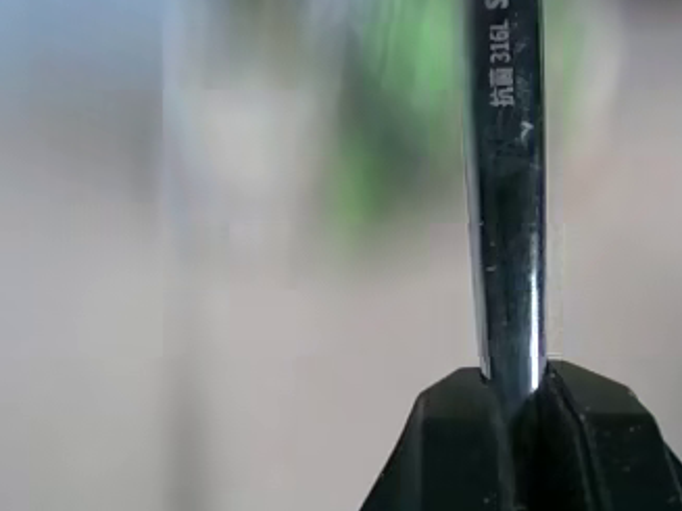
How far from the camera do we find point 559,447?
0.077m

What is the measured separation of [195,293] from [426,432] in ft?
0.915

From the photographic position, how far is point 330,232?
13.27 inches

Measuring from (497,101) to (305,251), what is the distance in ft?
0.834

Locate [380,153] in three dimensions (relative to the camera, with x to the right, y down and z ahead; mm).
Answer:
(15, -37, 304)

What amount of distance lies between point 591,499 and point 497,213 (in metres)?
0.039

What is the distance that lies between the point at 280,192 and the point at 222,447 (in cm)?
10.9

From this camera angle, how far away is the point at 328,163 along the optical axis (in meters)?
0.316

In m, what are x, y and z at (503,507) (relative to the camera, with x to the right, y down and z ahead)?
(0.013, 0.021, 0.066)

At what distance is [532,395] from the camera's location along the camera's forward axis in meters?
0.087

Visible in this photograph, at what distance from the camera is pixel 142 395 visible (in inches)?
11.75

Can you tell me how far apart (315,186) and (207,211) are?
0.202 feet

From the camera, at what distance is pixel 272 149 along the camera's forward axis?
325 millimetres

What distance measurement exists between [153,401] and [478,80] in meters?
0.225

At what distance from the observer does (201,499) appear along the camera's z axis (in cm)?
25.3

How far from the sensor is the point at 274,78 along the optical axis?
30.6 centimetres

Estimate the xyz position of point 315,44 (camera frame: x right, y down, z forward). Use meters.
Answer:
(-0.008, -0.071, 0.289)

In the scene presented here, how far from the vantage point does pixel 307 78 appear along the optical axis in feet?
0.980
